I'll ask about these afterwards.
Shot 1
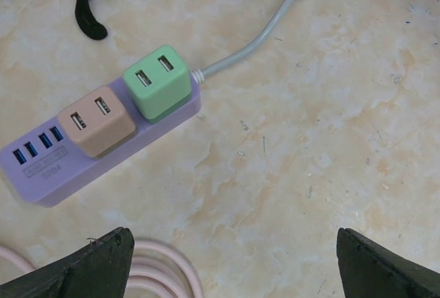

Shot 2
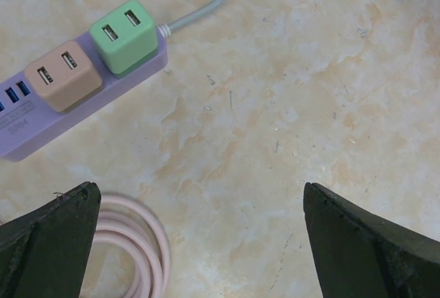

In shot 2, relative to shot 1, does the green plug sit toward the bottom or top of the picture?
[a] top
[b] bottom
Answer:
[a] top
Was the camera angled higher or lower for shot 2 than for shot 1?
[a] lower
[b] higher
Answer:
[a] lower
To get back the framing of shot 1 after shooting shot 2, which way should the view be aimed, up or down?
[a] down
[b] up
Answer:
[b] up
